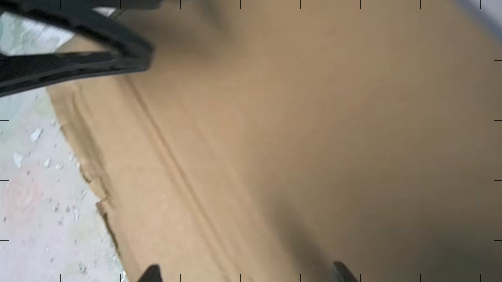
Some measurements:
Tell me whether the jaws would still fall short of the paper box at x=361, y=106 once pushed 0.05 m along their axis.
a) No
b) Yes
b
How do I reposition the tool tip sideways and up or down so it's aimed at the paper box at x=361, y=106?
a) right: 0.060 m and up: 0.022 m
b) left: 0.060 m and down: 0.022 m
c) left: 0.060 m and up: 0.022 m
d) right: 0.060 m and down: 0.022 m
a
